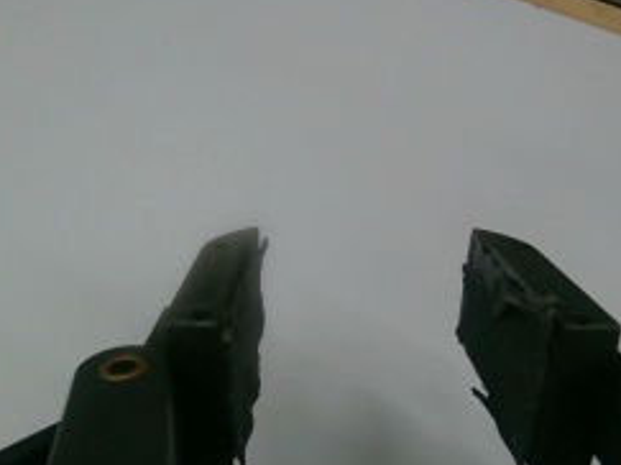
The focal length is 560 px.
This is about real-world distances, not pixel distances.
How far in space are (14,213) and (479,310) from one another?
0.172 m

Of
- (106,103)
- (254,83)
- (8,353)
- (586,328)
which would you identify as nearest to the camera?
(586,328)

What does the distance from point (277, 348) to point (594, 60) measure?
28.0 centimetres

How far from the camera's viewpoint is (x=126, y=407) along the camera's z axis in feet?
0.206

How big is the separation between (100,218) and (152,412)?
15.5cm

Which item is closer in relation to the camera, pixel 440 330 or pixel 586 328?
pixel 586 328

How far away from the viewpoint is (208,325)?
7.2 cm

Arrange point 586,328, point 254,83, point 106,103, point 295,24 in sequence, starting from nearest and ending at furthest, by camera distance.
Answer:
point 586,328 → point 106,103 → point 254,83 → point 295,24

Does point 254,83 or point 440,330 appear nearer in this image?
point 440,330

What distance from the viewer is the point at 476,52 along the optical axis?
1.054 ft

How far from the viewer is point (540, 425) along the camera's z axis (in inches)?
2.96

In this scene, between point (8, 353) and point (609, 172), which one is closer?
point (8, 353)

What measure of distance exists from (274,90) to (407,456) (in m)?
0.179

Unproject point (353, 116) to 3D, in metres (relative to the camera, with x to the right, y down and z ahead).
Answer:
(0.020, -0.055, 0.265)

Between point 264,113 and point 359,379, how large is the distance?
0.135m

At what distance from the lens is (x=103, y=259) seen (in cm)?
19.1

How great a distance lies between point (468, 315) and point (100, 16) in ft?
0.887

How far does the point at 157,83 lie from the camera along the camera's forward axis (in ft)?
0.857

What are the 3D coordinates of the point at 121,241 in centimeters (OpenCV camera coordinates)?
(-6.7, 0.3, 19.7)

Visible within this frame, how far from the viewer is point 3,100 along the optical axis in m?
0.239

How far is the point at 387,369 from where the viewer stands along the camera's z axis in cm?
17.7

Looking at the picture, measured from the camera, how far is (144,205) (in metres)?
0.210

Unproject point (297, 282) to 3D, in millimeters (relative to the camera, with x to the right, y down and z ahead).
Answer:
(-5, 18, 195)
